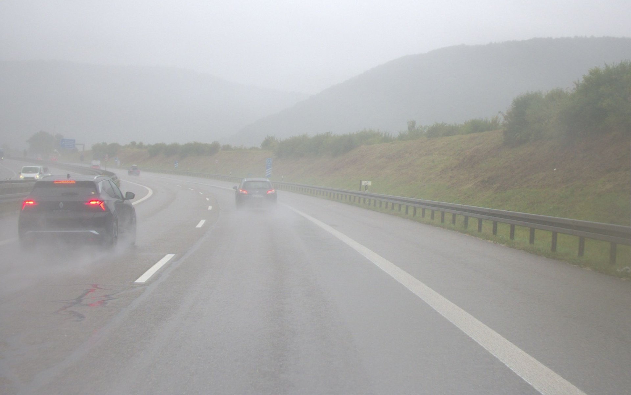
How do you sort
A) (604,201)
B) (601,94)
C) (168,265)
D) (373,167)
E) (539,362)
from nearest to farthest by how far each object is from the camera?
(539,362), (168,265), (604,201), (601,94), (373,167)

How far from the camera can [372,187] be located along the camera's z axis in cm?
6140

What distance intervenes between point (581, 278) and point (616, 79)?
32.4 metres

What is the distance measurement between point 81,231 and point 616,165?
25864mm

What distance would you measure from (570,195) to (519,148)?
22.5m

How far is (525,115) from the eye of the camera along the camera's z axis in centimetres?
6185

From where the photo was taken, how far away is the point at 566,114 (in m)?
50.6

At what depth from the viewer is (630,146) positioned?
42.1 meters

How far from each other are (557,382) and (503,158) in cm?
5299

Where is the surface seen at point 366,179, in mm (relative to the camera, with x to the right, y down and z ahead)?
(2898, -732, 61279)

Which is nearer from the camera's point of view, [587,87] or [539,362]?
[539,362]

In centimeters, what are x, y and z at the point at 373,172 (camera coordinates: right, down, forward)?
(326, -112, 6137)

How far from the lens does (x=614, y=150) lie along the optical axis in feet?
142

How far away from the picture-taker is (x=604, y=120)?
4827 cm

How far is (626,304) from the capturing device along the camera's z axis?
44.5ft

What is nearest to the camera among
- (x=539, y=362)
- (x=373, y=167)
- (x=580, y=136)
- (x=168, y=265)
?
(x=539, y=362)

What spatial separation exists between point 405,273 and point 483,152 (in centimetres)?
5205

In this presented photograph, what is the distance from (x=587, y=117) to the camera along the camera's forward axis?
5074 centimetres

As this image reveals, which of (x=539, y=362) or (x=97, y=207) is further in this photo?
(x=97, y=207)

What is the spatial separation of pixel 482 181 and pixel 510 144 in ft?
30.0

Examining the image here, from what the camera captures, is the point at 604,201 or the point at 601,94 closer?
the point at 604,201

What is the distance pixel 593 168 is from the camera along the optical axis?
4189 centimetres

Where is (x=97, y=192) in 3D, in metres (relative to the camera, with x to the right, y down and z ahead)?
(-3.88, -0.03, 20.18)
